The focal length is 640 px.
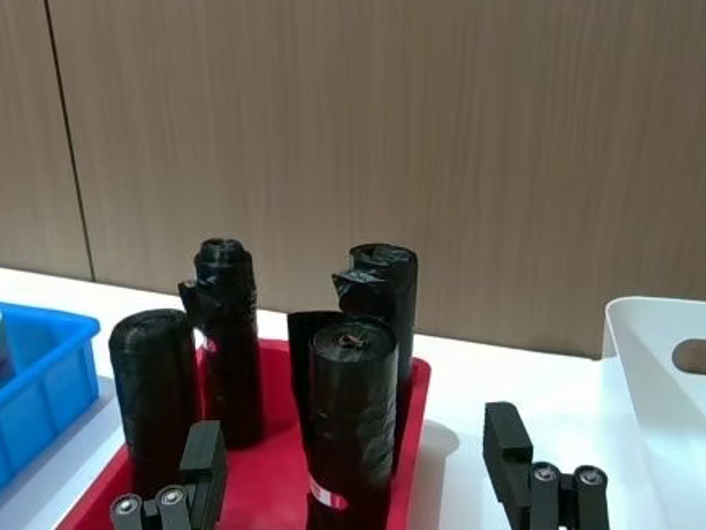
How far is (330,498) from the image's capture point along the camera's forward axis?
1.127 feet

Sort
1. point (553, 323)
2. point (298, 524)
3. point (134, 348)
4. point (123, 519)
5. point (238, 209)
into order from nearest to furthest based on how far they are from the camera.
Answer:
point (123, 519) < point (134, 348) < point (298, 524) < point (553, 323) < point (238, 209)

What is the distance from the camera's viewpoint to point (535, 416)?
0.536 m

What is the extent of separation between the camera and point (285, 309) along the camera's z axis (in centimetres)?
69.6

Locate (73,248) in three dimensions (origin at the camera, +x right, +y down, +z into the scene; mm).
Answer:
(-334, -20, 752)

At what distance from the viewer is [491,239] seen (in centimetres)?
59.3

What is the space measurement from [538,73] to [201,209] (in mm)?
366

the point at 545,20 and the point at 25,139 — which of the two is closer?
the point at 545,20

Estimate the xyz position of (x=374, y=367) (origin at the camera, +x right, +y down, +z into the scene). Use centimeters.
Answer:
(1.0, 4.9, 30.9)

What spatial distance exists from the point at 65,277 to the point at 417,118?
483 millimetres

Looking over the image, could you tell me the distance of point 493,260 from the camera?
0.601 meters

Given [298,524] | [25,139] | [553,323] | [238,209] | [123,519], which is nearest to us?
[123,519]

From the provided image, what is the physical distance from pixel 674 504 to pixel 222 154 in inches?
19.30

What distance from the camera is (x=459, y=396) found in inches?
22.08

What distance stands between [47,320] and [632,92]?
1.708 ft

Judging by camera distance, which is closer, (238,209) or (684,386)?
(684,386)

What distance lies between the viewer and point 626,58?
0.498m

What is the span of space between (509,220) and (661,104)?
6.14 inches

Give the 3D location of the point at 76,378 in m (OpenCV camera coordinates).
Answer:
(-0.226, 0.093, 0.519)

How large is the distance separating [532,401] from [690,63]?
300 millimetres

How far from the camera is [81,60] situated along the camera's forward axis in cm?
64.8

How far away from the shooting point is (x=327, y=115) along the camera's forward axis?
23.33 inches
